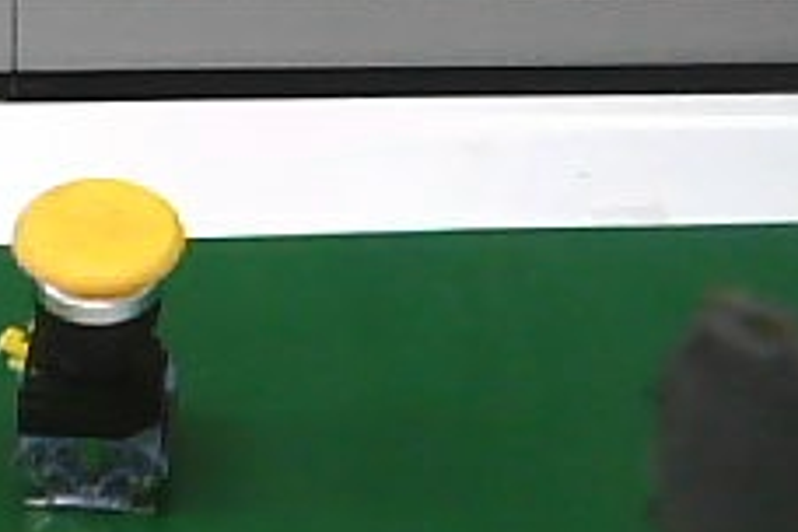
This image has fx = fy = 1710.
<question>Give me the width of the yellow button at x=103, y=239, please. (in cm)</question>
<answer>3.8 cm.</answer>
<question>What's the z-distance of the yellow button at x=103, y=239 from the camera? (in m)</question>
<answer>0.384 m.</answer>
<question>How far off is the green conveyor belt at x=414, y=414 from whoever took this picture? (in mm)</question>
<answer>438 mm.</answer>
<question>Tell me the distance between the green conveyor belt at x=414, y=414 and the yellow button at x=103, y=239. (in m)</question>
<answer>0.105 m.</answer>
